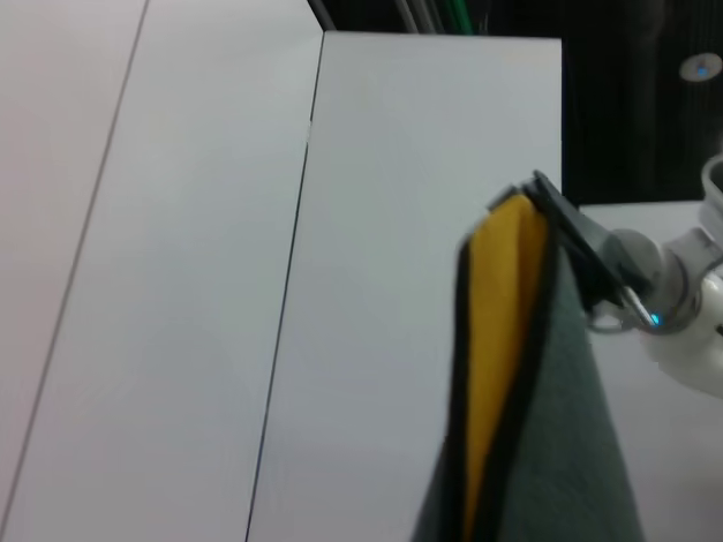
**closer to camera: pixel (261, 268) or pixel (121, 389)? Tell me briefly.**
Closer: pixel (121, 389)

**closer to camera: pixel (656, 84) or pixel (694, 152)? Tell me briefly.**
Closer: pixel (656, 84)

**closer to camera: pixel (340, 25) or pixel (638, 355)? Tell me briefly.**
Closer: pixel (638, 355)

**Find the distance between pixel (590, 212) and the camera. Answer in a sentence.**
Pixel (590, 212) sits about 1.59 metres away.

